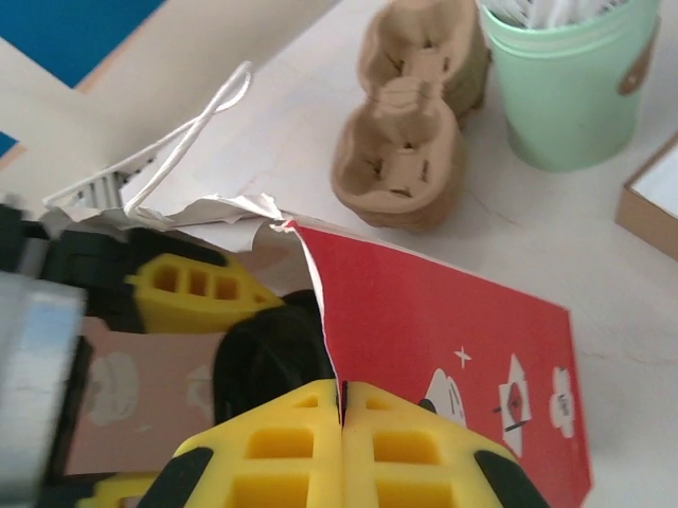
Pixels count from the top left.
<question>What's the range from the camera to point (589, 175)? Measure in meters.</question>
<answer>Approximately 0.36 meters</answer>
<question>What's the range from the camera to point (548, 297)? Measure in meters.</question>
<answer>Approximately 0.34 meters</answer>
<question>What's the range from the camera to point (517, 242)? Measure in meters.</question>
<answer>Approximately 0.37 meters</answer>
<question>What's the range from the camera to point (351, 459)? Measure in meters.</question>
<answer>Approximately 0.06 meters</answer>
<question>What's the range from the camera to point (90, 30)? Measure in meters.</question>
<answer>Approximately 0.59 meters</answer>
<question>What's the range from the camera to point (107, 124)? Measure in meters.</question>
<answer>Approximately 0.69 meters</answer>
